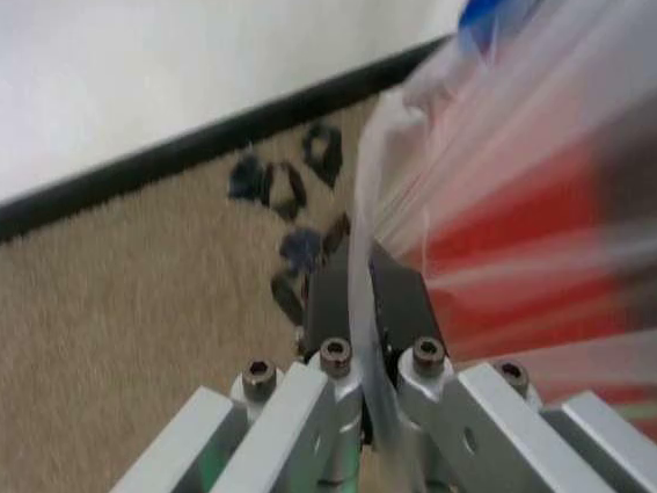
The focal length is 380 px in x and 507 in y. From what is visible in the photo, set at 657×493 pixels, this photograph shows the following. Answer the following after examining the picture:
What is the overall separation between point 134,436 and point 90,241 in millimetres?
191

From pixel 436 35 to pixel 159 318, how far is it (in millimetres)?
456

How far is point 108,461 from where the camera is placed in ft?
1.348

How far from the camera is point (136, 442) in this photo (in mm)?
420

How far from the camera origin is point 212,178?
1.679 ft

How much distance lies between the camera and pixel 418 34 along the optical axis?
49.7 centimetres

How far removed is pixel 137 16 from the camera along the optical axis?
31.1cm

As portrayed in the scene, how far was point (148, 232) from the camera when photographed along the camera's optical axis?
1.585 feet

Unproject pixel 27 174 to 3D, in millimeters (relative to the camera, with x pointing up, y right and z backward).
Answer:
(55, -308, -379)

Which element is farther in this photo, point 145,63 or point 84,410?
point 84,410

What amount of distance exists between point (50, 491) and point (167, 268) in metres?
0.215

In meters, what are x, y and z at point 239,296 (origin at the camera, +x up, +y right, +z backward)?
(-0.048, -0.113, -0.476)

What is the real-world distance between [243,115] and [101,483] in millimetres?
352

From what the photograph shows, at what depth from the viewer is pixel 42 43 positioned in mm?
293

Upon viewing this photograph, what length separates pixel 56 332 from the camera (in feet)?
1.445

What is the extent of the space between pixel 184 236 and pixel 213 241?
3.8 centimetres

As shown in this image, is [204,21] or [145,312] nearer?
[204,21]

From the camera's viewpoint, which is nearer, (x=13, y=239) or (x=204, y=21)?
(x=204, y=21)

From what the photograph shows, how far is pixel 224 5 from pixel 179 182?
22.0 centimetres

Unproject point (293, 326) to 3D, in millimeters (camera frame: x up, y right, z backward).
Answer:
(-76, -44, -472)

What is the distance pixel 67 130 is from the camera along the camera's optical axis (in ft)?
1.187
